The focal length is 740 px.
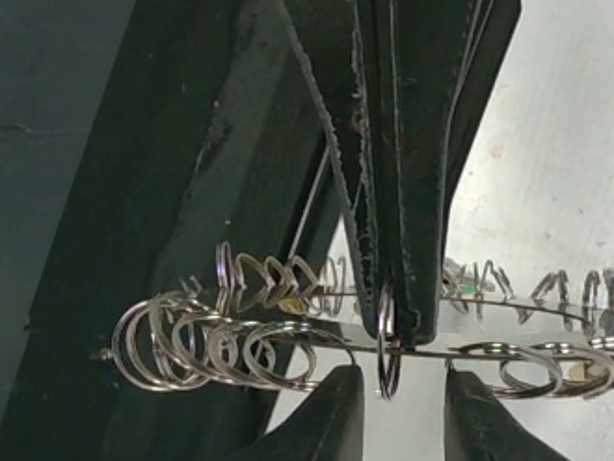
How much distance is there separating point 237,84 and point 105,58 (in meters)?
0.08

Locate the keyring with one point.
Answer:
(588, 352)

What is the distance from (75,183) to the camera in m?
0.45

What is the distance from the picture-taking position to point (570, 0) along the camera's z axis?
377mm

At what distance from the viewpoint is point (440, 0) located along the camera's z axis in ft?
0.34

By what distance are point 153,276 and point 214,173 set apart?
0.218 ft

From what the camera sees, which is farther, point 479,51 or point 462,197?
point 462,197

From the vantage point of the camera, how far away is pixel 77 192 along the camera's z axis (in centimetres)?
44.7

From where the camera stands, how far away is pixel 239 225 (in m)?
0.41

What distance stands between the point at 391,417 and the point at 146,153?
0.666 feet

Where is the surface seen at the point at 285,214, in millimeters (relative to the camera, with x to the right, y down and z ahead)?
(-11, -8, 407)

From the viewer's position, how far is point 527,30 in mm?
382

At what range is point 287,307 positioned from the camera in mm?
168

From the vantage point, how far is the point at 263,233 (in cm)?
40.9

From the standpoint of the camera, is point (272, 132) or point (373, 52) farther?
point (272, 132)

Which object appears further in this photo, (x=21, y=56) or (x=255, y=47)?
(x=21, y=56)

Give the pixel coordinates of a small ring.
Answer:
(387,352)

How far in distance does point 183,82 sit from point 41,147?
9.4 cm

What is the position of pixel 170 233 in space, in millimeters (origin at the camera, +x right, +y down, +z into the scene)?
(-75, 2, 425)
